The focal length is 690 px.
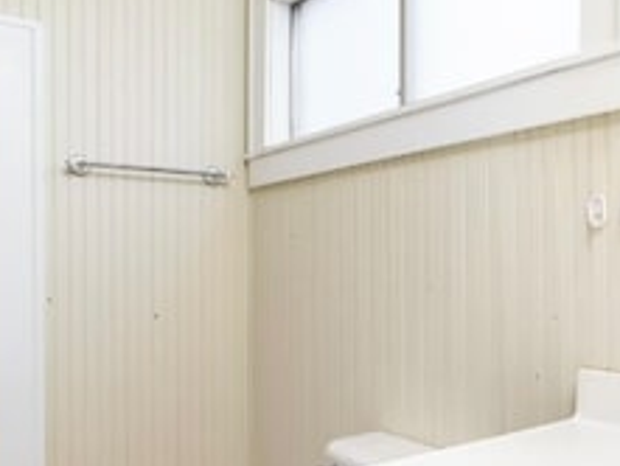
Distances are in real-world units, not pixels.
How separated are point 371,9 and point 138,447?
5.62 feet

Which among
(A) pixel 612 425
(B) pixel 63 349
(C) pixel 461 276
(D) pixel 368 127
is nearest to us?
(A) pixel 612 425

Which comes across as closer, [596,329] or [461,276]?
[596,329]

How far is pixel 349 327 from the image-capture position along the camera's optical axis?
216 cm

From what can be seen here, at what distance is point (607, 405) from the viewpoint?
4.12ft

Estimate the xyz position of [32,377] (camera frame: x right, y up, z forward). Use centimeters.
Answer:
(-84, -48, 245)

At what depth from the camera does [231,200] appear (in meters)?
2.82

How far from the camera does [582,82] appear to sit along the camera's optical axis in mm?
1372

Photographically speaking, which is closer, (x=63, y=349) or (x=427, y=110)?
(x=427, y=110)

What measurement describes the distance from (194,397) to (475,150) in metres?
1.55

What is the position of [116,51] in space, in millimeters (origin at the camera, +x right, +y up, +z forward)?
(-615, 611, 2670)

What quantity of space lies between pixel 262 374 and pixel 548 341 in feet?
4.76

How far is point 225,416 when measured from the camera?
2.75 m

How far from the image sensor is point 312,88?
2.67 metres

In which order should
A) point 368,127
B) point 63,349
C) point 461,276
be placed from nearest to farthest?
point 461,276
point 368,127
point 63,349

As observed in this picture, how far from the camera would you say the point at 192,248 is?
2.74m

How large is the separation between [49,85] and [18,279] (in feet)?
2.09

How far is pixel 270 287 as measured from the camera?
265 cm

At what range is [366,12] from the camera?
2.36 meters

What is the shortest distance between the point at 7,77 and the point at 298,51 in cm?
95

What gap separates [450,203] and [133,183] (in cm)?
132

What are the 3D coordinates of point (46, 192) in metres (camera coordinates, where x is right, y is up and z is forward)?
(-0.80, 0.12, 2.52)

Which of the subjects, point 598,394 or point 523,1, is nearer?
point 598,394
